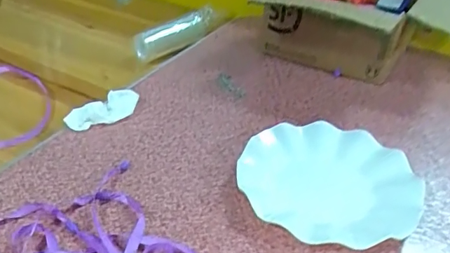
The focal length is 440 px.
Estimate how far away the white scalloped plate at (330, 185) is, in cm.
46.6
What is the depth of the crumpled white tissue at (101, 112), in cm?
57.7
